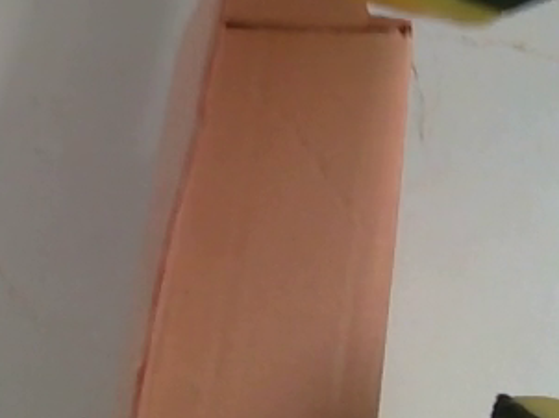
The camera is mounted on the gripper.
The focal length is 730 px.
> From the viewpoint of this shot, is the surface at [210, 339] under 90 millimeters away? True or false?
false
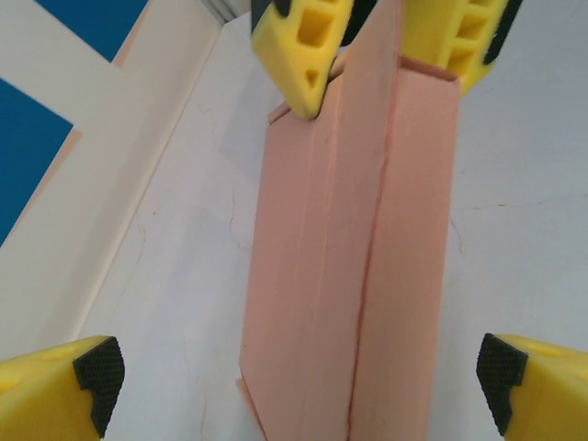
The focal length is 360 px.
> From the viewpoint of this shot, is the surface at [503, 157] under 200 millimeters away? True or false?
false
